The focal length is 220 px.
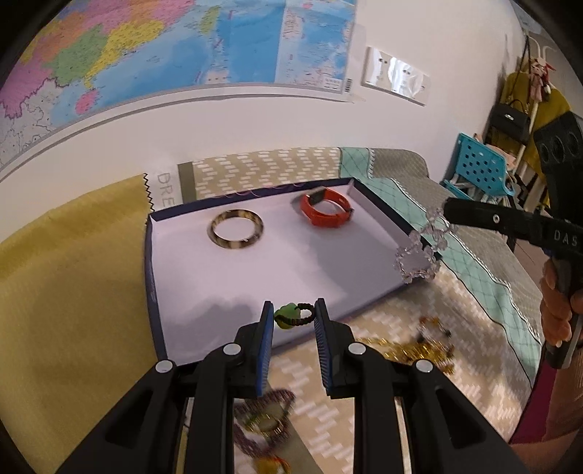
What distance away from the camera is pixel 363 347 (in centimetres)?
7.7

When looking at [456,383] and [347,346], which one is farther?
[456,383]

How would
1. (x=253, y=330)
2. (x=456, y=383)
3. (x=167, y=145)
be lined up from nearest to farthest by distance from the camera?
(x=253, y=330)
(x=456, y=383)
(x=167, y=145)

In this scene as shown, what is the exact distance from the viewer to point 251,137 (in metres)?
0.315

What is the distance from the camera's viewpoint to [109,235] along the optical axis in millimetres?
227

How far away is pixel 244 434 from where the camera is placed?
0.376ft

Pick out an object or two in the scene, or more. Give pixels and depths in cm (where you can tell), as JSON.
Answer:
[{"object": "watch", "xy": [325, 208]}, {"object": "bangle", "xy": [237, 230]}, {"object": "bedspread", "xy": [484, 263], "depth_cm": 27.4}, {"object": "tray", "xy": [367, 292], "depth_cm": 21.4}, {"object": "map", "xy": [175, 47]}]

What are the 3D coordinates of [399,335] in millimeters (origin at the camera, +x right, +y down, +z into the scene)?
(102, 79, 184)

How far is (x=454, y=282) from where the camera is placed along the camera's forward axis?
0.785ft

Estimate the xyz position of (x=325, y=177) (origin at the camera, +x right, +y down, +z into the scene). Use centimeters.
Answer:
(6.3, -14.3, 40.7)

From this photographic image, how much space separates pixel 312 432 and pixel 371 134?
514 mm

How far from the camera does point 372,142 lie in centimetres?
43.6

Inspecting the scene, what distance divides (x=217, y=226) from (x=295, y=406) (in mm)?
204

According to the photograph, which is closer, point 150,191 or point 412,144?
point 150,191

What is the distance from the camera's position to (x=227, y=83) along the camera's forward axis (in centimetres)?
23.6

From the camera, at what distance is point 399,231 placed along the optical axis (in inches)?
10.81

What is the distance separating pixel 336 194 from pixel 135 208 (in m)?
0.292

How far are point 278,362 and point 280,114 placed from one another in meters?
0.341
